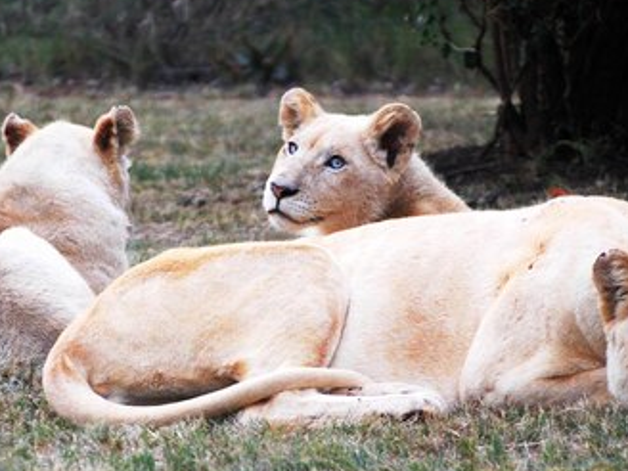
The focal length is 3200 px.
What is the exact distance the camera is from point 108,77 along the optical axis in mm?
34403

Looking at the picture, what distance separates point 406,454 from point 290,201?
476 centimetres

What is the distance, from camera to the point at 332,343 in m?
10.7

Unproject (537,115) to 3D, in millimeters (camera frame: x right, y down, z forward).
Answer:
(1547, -830, 22261)

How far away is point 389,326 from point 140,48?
2418 cm

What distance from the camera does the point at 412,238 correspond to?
443 inches

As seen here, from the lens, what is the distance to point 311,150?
46.7ft

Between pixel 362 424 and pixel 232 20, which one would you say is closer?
pixel 362 424

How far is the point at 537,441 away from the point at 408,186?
4944mm

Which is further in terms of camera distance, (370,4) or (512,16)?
(370,4)

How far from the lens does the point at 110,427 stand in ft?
32.5

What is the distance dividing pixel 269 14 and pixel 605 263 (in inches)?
1022

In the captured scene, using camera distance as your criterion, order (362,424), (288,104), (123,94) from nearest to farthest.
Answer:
(362,424)
(288,104)
(123,94)

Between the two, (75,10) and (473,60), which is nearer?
(473,60)

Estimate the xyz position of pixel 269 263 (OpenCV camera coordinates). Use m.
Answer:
(-0.15, 0.09, 10.94)

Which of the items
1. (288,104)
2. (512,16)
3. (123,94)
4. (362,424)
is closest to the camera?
(362,424)

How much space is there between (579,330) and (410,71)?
992 inches

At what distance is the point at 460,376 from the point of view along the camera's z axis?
1055 cm

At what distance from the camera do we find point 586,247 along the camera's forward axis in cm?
1036

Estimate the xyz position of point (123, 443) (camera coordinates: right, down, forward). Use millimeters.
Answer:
(-573, 625, 9609)

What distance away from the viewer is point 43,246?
13.1 meters

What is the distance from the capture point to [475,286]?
1071 cm

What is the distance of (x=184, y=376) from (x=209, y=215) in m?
10.1
